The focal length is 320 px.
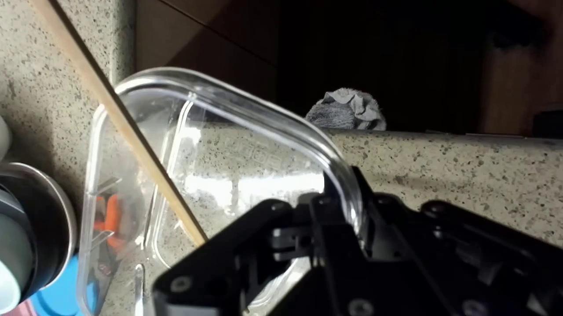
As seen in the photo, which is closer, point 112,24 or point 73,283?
point 112,24

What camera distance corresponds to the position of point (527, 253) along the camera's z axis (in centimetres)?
9.7

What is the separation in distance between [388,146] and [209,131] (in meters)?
0.201

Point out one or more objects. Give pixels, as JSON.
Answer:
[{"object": "clear lunch box", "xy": [246, 154]}, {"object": "thin wooden stick", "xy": [132, 136]}]

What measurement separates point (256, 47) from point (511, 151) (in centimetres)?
74.4

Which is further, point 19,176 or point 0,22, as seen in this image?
point 0,22

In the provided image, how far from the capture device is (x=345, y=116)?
1.372 feet

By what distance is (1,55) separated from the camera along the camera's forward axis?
447mm

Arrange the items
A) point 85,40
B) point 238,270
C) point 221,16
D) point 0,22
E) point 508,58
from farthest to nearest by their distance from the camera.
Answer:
point 508,58
point 221,16
point 0,22
point 85,40
point 238,270

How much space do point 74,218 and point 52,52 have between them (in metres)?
0.221

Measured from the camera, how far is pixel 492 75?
1028 mm

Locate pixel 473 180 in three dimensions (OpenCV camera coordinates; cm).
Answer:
(18.2, 2.1, 31.0)

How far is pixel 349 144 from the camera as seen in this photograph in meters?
0.337

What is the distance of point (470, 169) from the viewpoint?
309 millimetres

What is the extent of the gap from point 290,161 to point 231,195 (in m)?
0.083

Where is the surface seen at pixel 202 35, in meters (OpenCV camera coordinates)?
(-0.156, -0.238, 0.622)

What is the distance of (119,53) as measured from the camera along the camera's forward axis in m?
0.406

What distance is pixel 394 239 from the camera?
106 millimetres
